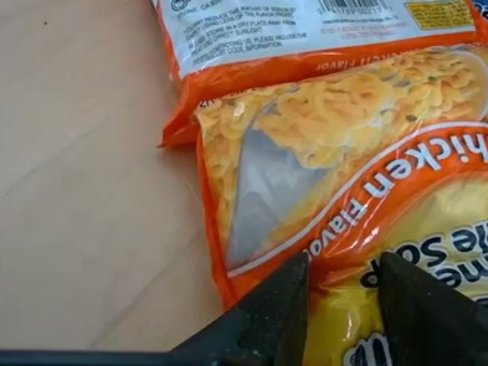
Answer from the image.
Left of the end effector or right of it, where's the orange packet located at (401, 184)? right
